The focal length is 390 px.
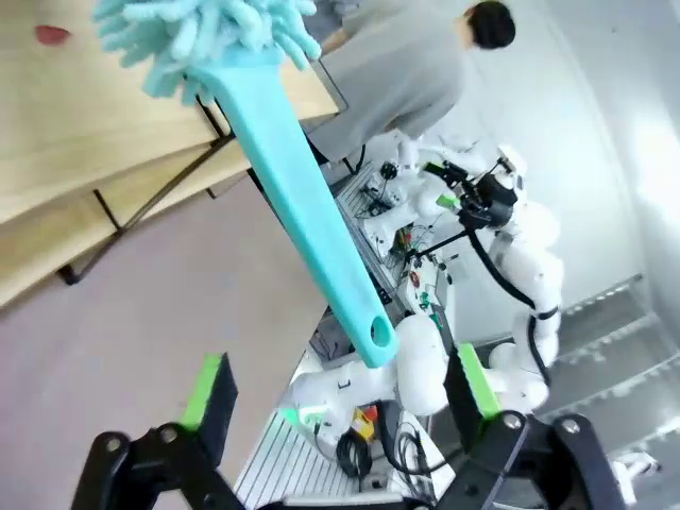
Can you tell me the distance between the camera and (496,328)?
12.530ft

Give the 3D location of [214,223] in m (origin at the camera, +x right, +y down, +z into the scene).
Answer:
(-0.266, -0.078, 0.777)

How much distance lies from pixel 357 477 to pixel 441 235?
2.016 metres

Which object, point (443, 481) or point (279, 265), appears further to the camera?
point (443, 481)

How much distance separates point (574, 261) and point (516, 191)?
11.341ft

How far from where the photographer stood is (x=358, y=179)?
2.199m

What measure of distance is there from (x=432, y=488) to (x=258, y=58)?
1.335 metres

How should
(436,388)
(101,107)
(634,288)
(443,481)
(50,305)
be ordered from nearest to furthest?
(101,107)
(50,305)
(436,388)
(443,481)
(634,288)

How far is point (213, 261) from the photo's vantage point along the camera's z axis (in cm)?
73.2

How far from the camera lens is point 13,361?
0.330 metres

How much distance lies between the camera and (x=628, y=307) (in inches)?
124.88

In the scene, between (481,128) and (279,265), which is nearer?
(279,265)

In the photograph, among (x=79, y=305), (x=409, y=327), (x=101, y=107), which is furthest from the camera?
(x=409, y=327)

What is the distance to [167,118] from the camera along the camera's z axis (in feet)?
0.825

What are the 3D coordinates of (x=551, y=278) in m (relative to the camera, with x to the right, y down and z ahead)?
(0.409, 0.035, 0.671)

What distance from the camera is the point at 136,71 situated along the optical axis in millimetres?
235

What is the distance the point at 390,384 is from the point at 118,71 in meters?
0.836

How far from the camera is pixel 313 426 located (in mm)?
942

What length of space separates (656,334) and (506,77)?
2.700m

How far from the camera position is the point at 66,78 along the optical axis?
0.574 feet

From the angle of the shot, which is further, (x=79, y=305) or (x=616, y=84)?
(x=616, y=84)

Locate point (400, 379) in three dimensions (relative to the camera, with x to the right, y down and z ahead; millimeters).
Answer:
(134, 269, 838)

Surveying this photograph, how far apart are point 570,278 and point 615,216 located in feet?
2.721
